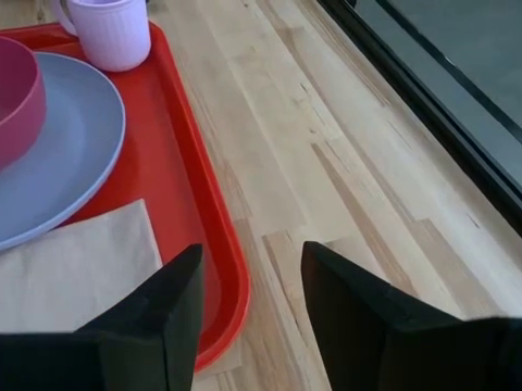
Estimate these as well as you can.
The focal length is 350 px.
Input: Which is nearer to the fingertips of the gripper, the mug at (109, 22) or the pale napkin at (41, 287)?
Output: pale napkin
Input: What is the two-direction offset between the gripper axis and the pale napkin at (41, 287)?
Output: left: 15.1 cm, down: 10.9 cm
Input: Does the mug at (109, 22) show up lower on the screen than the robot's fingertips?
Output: no
